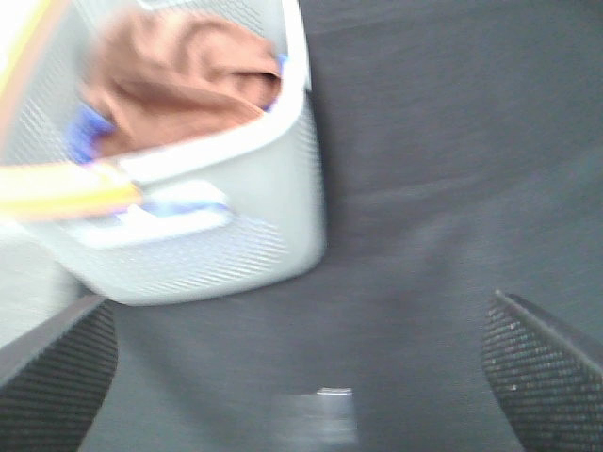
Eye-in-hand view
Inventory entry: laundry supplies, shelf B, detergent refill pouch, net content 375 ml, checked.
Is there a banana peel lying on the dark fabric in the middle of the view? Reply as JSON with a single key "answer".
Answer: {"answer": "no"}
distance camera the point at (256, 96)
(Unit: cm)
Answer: 50.6 cm.
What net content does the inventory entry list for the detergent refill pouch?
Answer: The entry lists a net content of 375 ml.
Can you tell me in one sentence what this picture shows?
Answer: A pale basket holding a crumpled brown cloth and something blue sits on a dark fabric surface, with blurry yellow-orange shapes at the left and dark ribbed gripper fingers at the lower corners.
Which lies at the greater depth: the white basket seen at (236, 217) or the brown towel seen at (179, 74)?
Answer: The brown towel.
